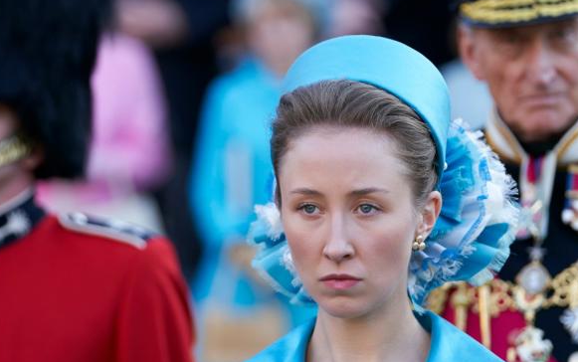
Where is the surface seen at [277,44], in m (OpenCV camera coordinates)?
(-0.05, -0.61, 14.53)

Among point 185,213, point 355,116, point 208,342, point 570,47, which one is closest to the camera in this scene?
point 355,116

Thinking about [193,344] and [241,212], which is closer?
[193,344]

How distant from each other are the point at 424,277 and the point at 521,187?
1357 mm

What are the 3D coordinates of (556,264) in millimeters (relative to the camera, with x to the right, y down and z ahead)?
(628, 195, 7665)

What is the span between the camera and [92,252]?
823 cm

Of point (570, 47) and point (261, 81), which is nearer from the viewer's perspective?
point (570, 47)

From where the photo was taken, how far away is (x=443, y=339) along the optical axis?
6.18 metres

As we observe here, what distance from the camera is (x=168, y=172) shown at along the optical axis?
16.1m

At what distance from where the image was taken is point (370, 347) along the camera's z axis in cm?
614

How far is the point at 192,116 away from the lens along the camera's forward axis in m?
16.6

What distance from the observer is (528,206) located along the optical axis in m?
7.68

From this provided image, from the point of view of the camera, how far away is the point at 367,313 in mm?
6075

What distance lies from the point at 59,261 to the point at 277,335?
5.65 metres

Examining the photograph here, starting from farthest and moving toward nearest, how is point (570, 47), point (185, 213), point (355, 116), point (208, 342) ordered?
point (185, 213)
point (208, 342)
point (570, 47)
point (355, 116)

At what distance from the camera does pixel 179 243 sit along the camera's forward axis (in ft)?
55.1

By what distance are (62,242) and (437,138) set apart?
239 cm

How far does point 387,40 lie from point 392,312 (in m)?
0.53

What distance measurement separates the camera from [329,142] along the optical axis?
19.5ft

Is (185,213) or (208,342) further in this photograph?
(185,213)

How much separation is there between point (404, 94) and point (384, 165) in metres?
0.18

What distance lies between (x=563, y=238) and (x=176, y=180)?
9.13 meters

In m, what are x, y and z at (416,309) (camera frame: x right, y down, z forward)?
(0.25, 0.26, 6.46)
